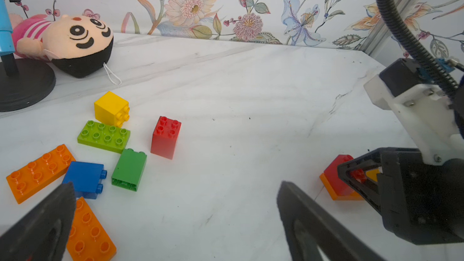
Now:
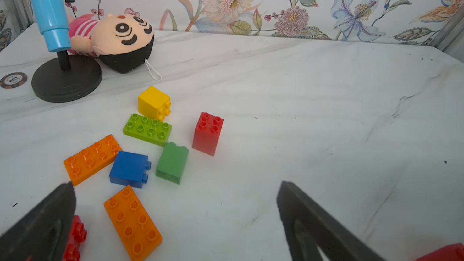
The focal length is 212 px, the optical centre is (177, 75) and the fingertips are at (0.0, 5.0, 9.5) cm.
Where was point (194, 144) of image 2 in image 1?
[152, 149]
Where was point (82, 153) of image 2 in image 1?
[28, 166]
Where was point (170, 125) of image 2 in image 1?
[128, 131]
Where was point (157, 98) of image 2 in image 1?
[115, 103]
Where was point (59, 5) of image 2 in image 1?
out of view
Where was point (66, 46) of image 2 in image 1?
[8, 50]
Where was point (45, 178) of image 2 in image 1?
out of view
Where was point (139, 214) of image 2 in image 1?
[91, 226]
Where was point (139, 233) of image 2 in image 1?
[90, 246]
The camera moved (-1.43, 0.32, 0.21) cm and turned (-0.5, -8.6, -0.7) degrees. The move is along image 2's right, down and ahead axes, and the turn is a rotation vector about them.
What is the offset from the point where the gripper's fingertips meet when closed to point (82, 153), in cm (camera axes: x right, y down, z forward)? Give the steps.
In image 1: (28, 166)
Lens distortion: small
Without the rotation = (28, 166) rotated by (0.5, 8.6, 0.7) degrees = (71, 155)
Shift in x = 71 − 82 = -11 px
Pixels from centre = 71 − 177 = -106 px
Depth = (focal length × move right − pixels from centre × move ahead) ÷ shift = (212 × (-1.43) − (-106) × 0.21) ÷ (-11) = (-303.16 − (-22.26)) ÷ (-11) = -280.9 ÷ (-11) = 25.5 cm
Right of the camera ≈ -11.5 cm
Down from the camera ≈ 8.8 cm
Offset = (right, down, depth) − fingertips = (-11.5, 8.8, 25.5) − (0.0, 5.0, 9.5) = (-11.5, 3.8, 16.0) cm
Between the fingers? no
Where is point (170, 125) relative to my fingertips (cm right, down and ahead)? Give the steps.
In image 1: (128, 131)
Lens distortion: small
Without the rotation = (128, 131) rotated by (0.5, 8.6, 0.7) degrees = (160, 127)
Shift in x = 160 − 170 = -10 px
Pixels from centre = 160 − 177 = -17 px
Depth = (focal length × move right − pixels from centre × move ahead) ÷ shift = (212 × (-1.43) − (-17) × 0.21) ÷ (-10) = (-303.16 − (-3.57)) ÷ (-10) = -299.59 ÷ (-10) = 30.0 cm
Right of the camera ≈ -1.0 cm
Down from the camera ≈ 6.5 cm
Offset = (right, down, depth) − fingertips = (-1.0, 6.5, 30.0) − (0.0, 5.0, 9.5) = (-1.0, 1.5, 20.5) cm
Between the fingers? no
